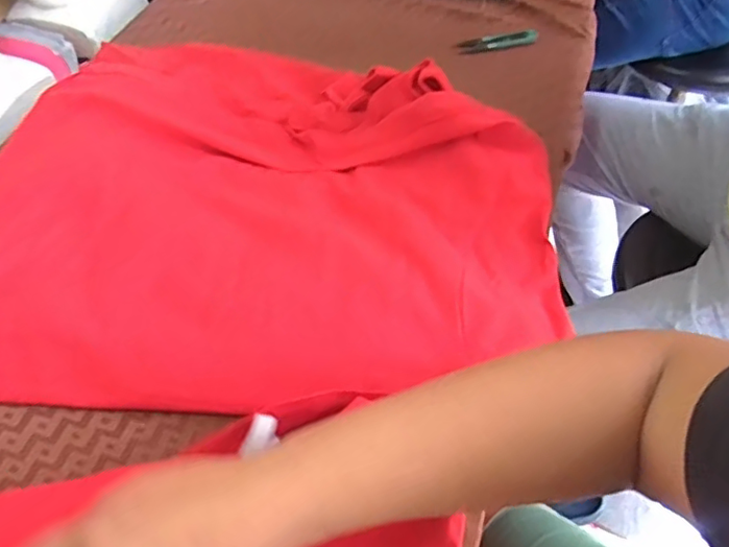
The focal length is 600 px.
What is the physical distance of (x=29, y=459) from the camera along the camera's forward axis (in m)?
0.417

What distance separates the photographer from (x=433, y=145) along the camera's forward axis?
1.729 ft

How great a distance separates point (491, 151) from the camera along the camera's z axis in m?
0.521

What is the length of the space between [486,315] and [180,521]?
242 mm

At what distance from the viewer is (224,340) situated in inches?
16.75

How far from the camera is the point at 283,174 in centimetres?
54.4

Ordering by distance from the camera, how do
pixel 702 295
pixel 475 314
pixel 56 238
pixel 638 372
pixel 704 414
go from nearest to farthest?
pixel 704 414, pixel 638 372, pixel 475 314, pixel 56 238, pixel 702 295

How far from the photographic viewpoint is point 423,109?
1.758 ft

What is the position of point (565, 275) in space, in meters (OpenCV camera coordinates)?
(0.388, 0.003, 1.127)

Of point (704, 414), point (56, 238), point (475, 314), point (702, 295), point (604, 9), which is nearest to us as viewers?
point (704, 414)

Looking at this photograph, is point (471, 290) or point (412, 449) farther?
point (471, 290)

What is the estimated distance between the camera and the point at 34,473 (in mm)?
410

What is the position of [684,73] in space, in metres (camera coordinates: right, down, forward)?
(0.571, -0.357, 1.029)

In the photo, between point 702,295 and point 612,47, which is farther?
point 612,47

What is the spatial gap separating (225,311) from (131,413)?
0.095 metres

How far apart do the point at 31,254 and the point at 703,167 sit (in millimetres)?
725

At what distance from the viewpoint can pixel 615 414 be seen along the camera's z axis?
277mm

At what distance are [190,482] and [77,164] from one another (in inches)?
13.64

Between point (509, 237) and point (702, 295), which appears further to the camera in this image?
point (702, 295)

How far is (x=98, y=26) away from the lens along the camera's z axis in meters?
0.778

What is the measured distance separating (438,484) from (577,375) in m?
0.085

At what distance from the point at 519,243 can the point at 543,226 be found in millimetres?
32

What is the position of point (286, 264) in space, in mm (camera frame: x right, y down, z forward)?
(-58, -7, 457)
